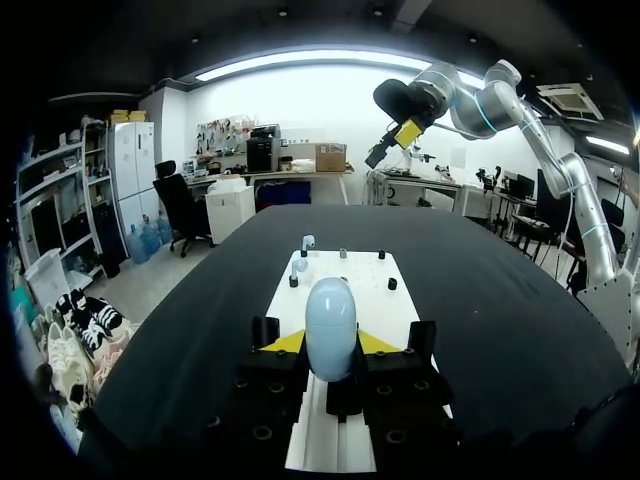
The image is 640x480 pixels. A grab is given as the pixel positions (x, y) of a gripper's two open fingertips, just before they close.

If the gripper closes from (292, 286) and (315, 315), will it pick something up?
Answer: No

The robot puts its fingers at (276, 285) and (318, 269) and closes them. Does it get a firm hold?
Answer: Yes

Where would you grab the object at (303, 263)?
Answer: [[283, 273], [316, 282]]

